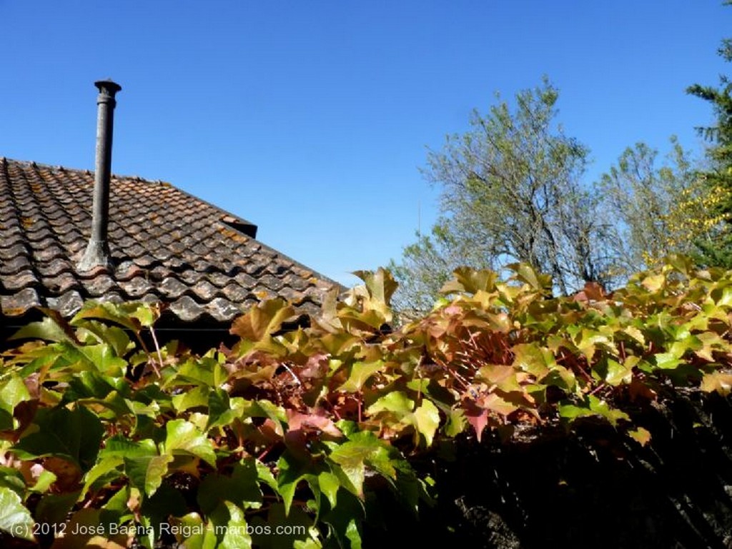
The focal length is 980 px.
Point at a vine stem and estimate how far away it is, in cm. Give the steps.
Position in the image: (157, 351)
Opposite edges: (151, 326), (159, 376)
Size in the image = √((159 − 151)² + (376 − 326)²) = 51 px
Actual size ≈ 9.1 cm
Distance = focal length × actual size ÷ size in the image = 980 × 9.1 ÷ 51 = 174.9 cm
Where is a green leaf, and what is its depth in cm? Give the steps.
Position in the image: (64, 436)
Opposite edges: (21, 438), (103, 434)
Size in the image = √((103 − 21)² + (438 − 434)²) = 82 px
Actual size ≈ 11.4 cm
Distance = focal length × actual size ÷ size in the image = 980 × 11.4 ÷ 82 = 136.2 cm
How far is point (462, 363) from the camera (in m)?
1.81
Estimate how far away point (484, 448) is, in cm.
163.7
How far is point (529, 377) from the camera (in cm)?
170.4
